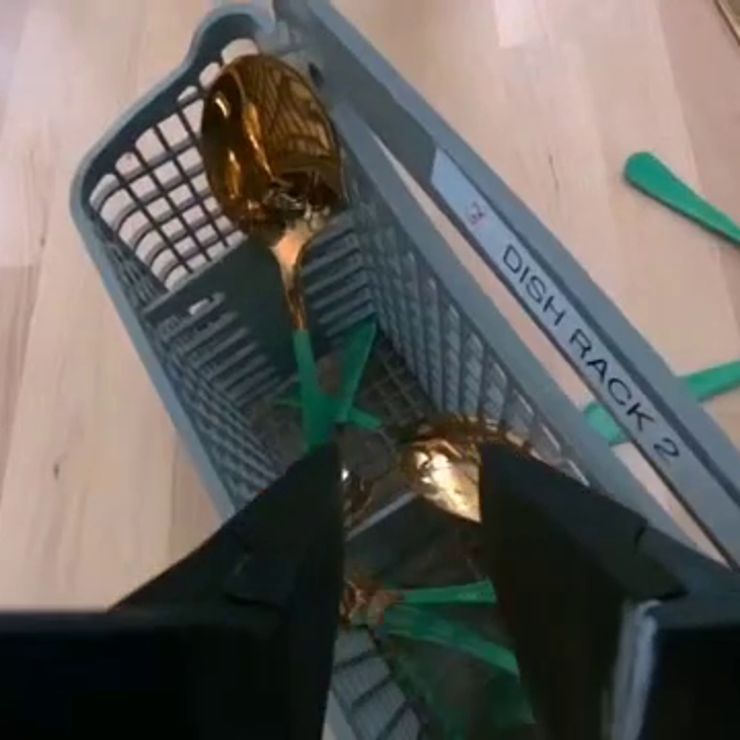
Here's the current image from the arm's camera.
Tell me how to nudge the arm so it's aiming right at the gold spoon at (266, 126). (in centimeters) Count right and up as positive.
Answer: [-3.3, 5.3]
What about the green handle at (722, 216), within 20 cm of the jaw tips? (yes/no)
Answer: No.
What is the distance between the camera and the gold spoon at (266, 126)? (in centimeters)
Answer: 18.0
